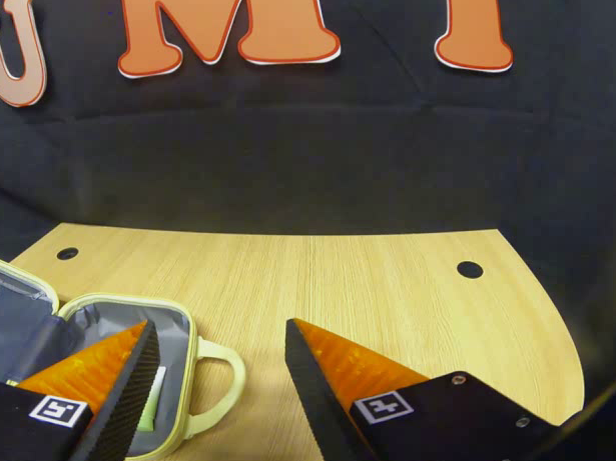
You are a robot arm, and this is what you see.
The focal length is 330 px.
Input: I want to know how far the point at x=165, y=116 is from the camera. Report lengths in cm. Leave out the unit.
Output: 46.8
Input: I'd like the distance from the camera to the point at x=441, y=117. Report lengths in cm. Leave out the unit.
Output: 47.1
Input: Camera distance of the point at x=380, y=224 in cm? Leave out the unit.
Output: 62.9
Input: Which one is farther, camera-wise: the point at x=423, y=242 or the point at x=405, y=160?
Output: point at x=423, y=242
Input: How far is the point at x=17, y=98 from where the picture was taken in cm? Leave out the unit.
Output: 39.5
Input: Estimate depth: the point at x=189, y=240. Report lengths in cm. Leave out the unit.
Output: 63.0
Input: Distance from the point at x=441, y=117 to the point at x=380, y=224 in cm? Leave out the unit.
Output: 25.9
